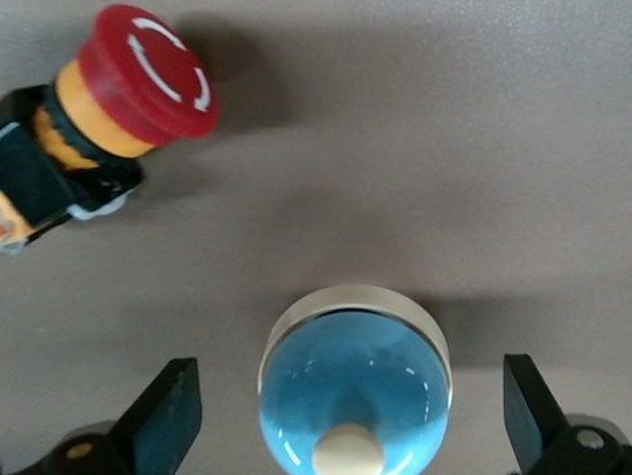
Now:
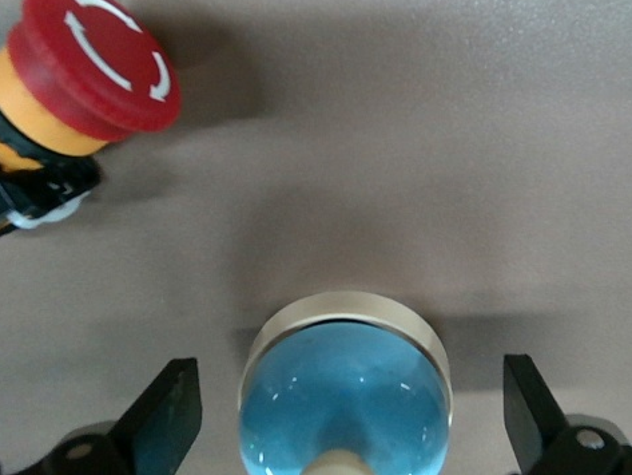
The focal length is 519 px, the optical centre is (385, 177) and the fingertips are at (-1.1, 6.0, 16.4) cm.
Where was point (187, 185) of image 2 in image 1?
[218, 185]
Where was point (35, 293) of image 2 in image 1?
[79, 280]
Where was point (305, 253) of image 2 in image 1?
[322, 249]
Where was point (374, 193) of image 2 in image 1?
[385, 196]
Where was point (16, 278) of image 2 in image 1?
[62, 266]
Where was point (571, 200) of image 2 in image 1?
[562, 207]
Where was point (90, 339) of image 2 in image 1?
[124, 322]
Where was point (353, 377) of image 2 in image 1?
[363, 360]
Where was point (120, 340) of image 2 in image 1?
[152, 324]
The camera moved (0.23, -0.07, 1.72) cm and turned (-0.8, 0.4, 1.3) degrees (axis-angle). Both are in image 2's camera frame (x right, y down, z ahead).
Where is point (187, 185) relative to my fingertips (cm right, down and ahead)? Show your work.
Match in image 1: (218, 185)
Lens distortion: small
Without the rotation = (218, 185) rotated by (0.8, -0.4, -1.3) degrees = (214, 182)
Shift in x = 214 − 187 = 27 px
Pixels from centre = 214 − 385 = -171 px
Depth = (focal length × move right − pixels from centre × move ahead) / shift = (519 × 0.23 − (-171) × 1.72) / 27 = (119.37 − (-294.12)) / 27 = 413.49 / 27 = 15.3 cm
Right of the camera = (x − centre x) × depth / focal length = (187 − 385) × 15.3 / 519 = -5.8 cm
Down from the camera = (y − centre y) × depth / focal length = (185 − 177) × 15.3 / 519 = 0.2 cm
Offset = (right, down, depth) − fingertips = (-5.8, 0.2, 15.3) − (-1.1, 6.0, 16.4) = (-4.7, -5.8, -1.1) cm
Between the fingers? no
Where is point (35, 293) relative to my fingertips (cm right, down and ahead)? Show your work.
Match in image 1: (79, 280)
Lens distortion: small
Without the rotation = (79, 280) rotated by (0.8, -0.4, -1.3) degrees = (77, 280)
Shift in x = 77 − 35 = 42 px
Pixels from centre = 77 − 385 = -308 px
Depth = (focal length × move right − pixels from centre × move ahead) / shift = (519 × 0.23 − (-308) × 1.72) / 42 = (119.37 − (-529.76)) / 42 = 649.13 / 42 = 15.5 cm
Right of the camera ≈ -10.6 cm
Down from the camera ≈ 3.5 cm
Offset = (right, down, depth) − fingertips = (-10.6, 3.5, 15.5) − (-1.1, 6.0, 16.4) = (-9.5, -2.5, -0.9) cm
Between the fingers? no
